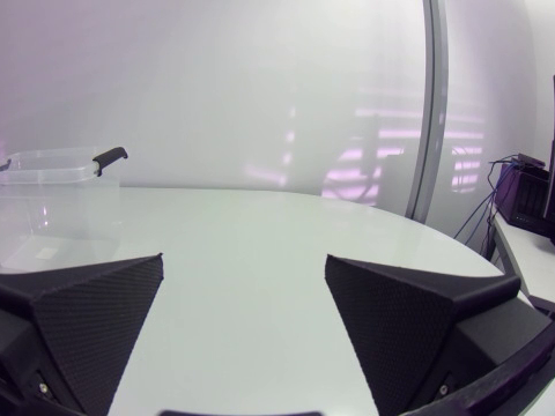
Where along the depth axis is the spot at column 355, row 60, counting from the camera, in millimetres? Roughly 730 mm
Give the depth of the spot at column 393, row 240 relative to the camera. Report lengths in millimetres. Roughly 547 mm
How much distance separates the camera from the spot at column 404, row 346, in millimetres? Roughly 63 mm
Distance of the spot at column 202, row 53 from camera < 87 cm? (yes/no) Yes
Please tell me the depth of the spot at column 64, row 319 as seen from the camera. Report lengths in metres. Roughly 0.045 m
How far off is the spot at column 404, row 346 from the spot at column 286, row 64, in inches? Roughly 31.1 in
